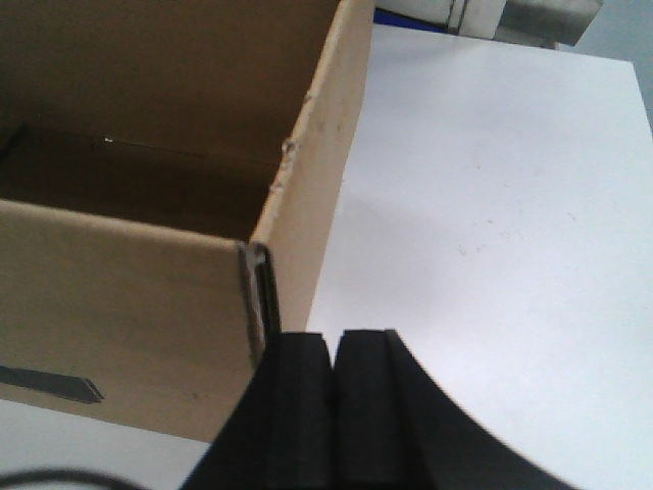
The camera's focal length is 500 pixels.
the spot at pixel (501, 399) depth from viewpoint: 0.398 m.
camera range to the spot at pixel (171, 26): 0.400 m.
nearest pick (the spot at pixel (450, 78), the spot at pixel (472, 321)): The spot at pixel (472, 321).
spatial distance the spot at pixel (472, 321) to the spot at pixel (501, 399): 0.067 m.
